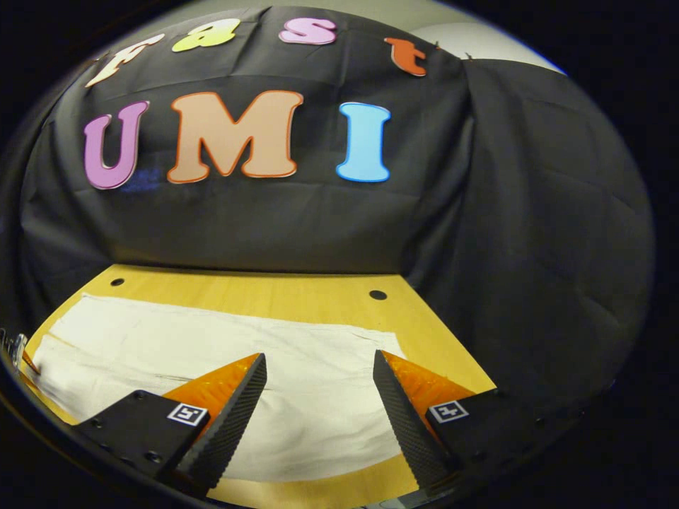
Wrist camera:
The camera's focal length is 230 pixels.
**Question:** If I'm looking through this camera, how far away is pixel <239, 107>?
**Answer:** 0.422 m

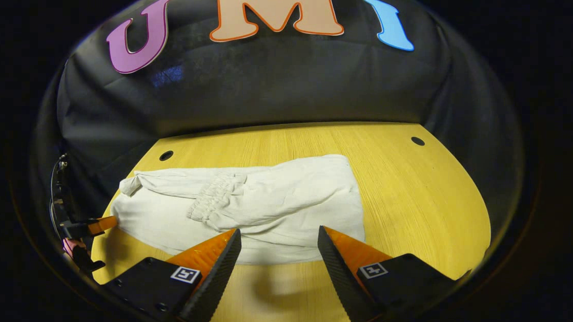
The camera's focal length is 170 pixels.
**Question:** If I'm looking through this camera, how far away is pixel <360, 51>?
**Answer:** 0.338 m

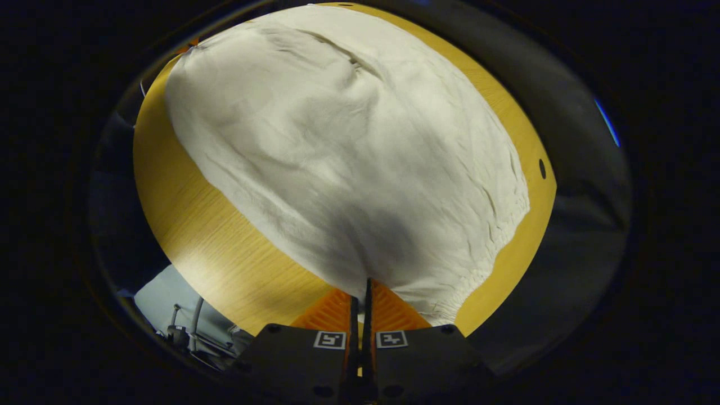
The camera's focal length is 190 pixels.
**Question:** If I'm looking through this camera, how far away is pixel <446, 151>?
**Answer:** 0.151 m

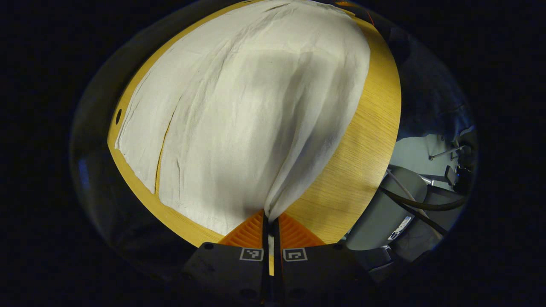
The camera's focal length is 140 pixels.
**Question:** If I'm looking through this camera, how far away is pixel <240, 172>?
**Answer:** 0.143 m

